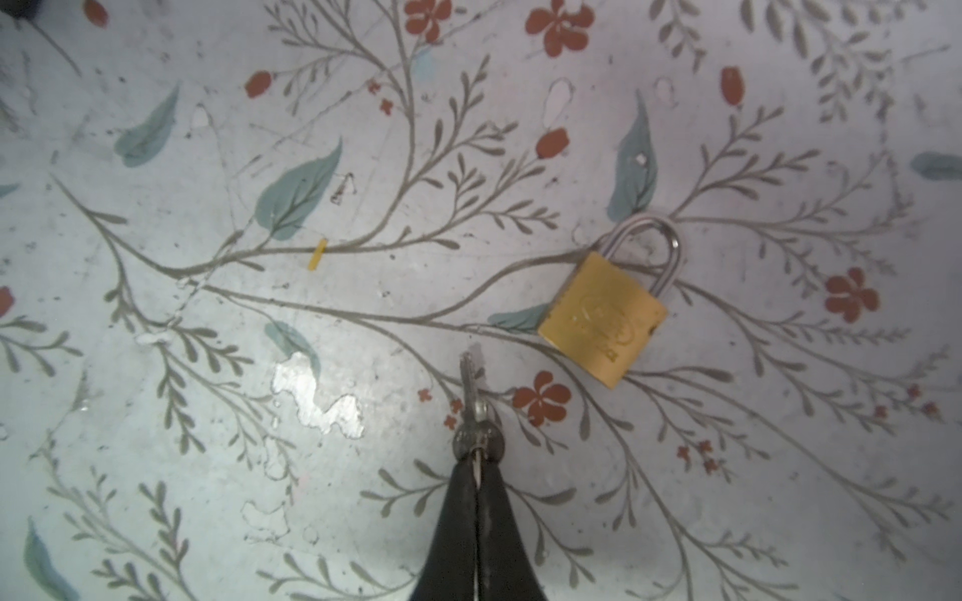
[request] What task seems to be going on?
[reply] Possibly bringing a key to a padlock
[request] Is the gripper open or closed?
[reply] Closed, or nearly so
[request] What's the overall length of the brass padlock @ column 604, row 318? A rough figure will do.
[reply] ~5 centimeters
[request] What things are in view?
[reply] Padlock, key-like metal piece, small yellow strip, floral-patterned surface, gripper
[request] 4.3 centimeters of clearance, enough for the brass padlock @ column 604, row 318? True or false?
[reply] true
